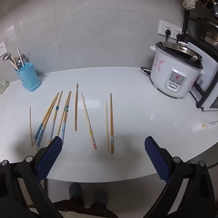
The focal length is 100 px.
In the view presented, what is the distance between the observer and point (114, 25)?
375 millimetres

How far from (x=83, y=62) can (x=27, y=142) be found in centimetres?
48.2

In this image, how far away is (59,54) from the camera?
0.460 meters

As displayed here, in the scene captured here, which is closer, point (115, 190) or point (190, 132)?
point (190, 132)

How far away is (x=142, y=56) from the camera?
1.703 ft

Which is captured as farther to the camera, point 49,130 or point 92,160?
point 49,130

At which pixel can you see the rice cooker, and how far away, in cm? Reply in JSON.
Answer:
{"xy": [176, 73], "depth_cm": 31.9}

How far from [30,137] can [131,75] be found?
53.5cm

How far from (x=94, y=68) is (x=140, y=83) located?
277 mm

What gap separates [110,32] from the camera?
40.2 centimetres

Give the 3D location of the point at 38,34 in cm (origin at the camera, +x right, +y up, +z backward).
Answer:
(-36.1, 39.0, -33.0)

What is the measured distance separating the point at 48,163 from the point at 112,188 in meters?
1.050

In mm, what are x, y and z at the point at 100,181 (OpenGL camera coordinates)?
(-20, -189, -218)

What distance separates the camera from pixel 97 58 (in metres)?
0.514

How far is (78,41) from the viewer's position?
0.420m

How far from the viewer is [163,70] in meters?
0.361

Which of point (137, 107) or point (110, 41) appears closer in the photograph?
point (137, 107)

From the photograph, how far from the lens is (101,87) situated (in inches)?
17.62
